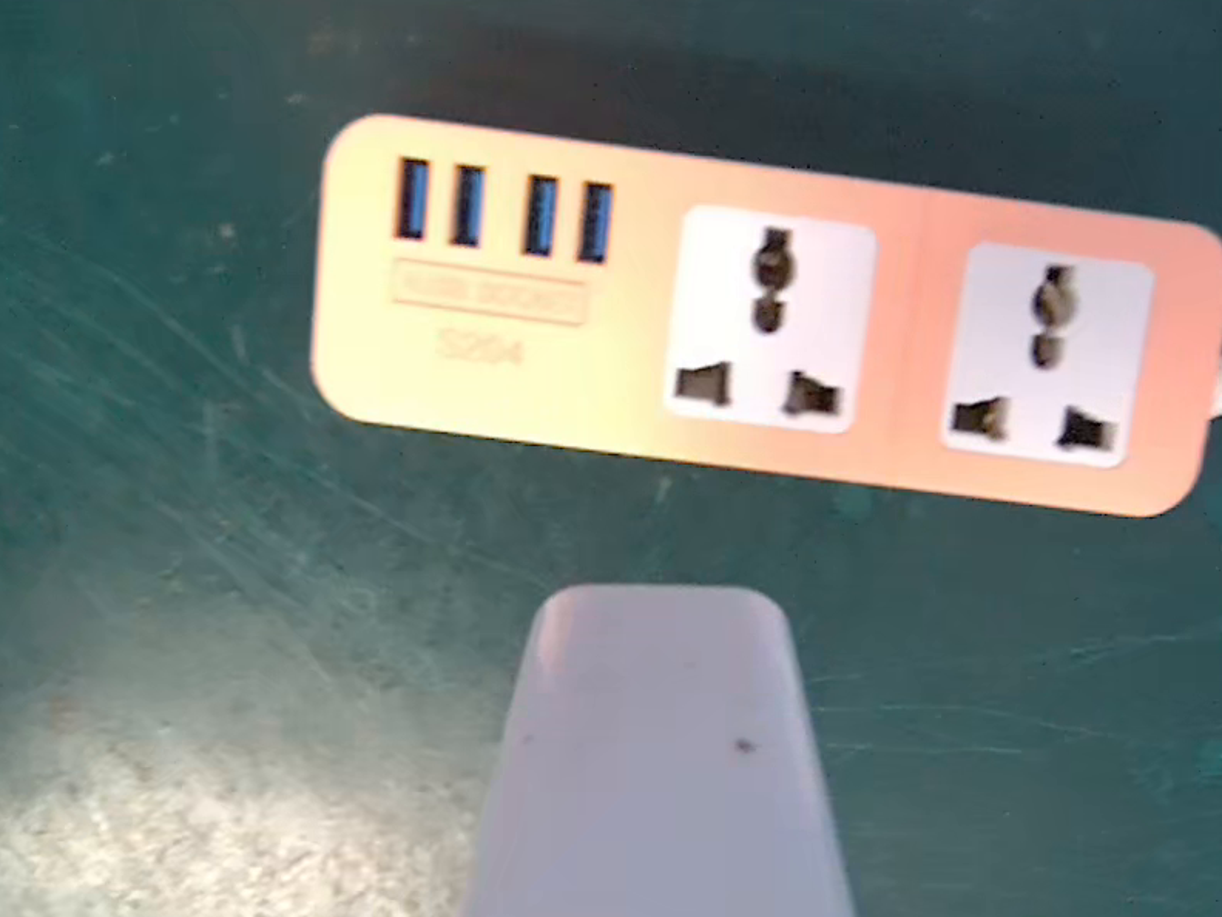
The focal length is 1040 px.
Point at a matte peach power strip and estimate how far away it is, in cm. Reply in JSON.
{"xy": [559, 289], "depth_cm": 18.0}
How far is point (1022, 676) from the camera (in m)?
0.227
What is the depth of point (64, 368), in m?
0.210
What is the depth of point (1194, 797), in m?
0.233
